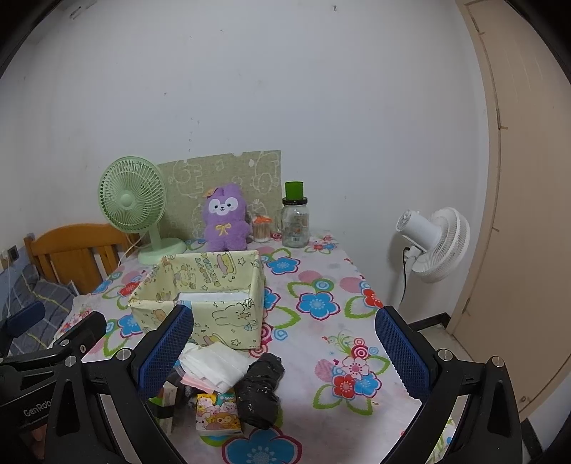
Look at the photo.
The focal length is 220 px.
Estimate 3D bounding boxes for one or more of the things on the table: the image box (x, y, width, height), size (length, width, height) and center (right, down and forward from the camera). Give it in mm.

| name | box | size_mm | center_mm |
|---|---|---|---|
| black plastic bag | [234, 353, 50, 77] | [95, 47, 53] | [-29, 183, 203] |

